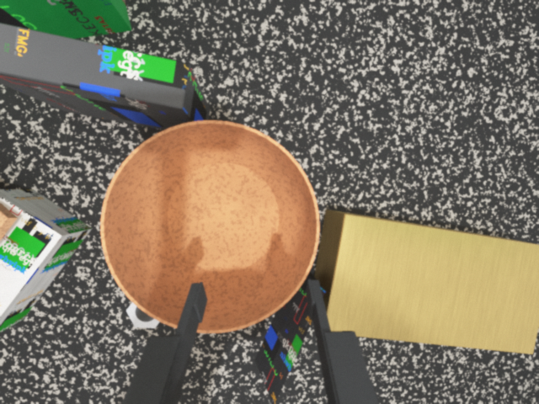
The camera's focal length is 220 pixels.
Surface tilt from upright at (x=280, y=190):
34 deg
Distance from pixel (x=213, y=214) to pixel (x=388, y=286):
18.0 cm
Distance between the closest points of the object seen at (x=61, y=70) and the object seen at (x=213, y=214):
0.5 cm
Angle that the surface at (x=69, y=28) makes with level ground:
90 deg
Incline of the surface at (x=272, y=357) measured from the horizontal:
70 deg
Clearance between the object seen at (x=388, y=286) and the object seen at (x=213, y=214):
2.7 cm
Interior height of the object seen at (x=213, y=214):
6.6 cm
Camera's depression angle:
84 deg
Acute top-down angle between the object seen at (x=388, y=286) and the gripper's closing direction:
11 deg
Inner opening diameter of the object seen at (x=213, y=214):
15.6 cm
